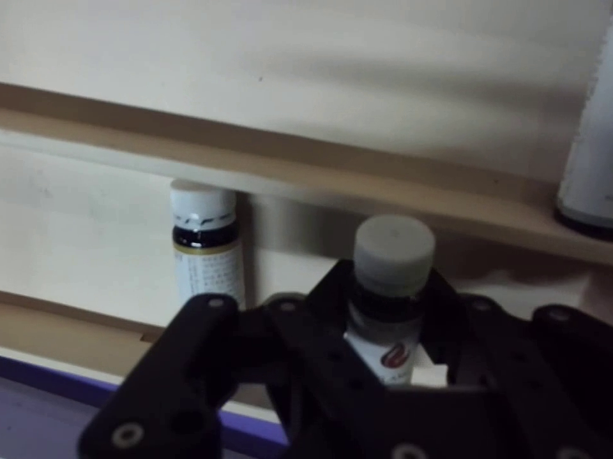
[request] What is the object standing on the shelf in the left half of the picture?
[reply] It is a small dark bottle with a white cap and a printed label.
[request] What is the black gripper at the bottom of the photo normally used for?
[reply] Grasping and holding objects
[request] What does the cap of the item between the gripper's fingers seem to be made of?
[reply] It seems to be made of plastic.
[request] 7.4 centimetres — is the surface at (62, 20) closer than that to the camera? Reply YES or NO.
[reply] NO
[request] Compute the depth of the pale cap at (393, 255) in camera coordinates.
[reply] 12.6 centimetres
